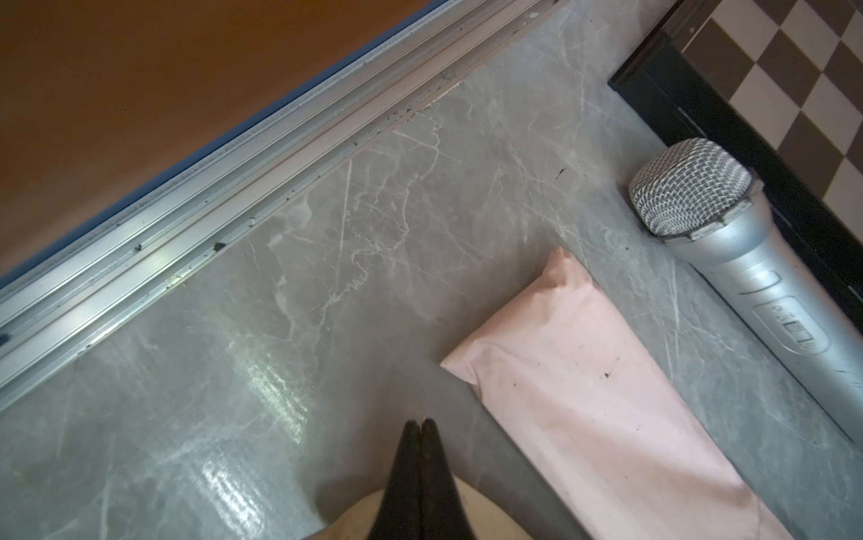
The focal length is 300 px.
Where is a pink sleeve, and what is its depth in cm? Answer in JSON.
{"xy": [583, 389], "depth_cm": 13.8}
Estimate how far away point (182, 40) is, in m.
0.18
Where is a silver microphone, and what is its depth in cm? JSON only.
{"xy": [728, 244], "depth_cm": 14.8}
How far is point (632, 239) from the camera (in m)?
0.18
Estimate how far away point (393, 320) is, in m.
0.15
